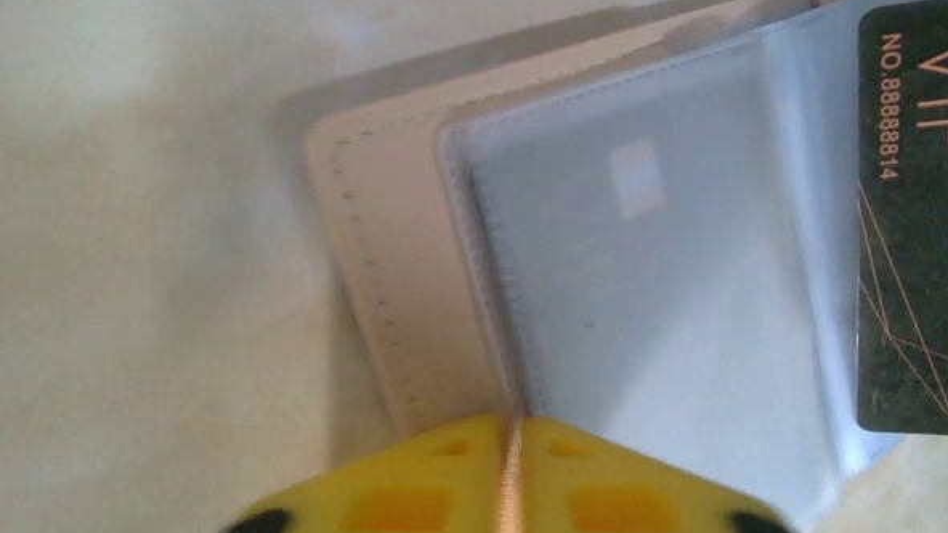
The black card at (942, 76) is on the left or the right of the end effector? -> Right
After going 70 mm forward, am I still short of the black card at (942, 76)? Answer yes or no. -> No
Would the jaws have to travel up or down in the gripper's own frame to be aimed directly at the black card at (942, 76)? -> Up
